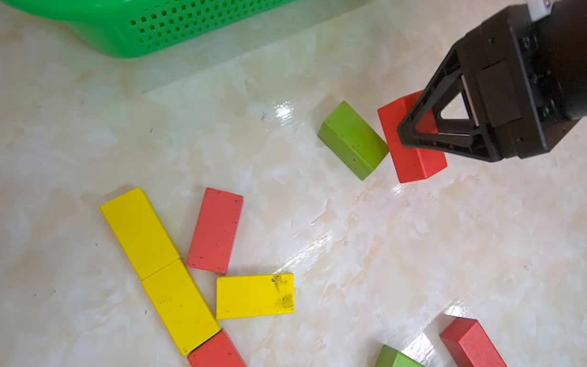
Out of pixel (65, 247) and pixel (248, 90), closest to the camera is pixel (65, 247).
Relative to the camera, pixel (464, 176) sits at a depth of 318 mm.
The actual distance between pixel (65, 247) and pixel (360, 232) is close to 231 mm.
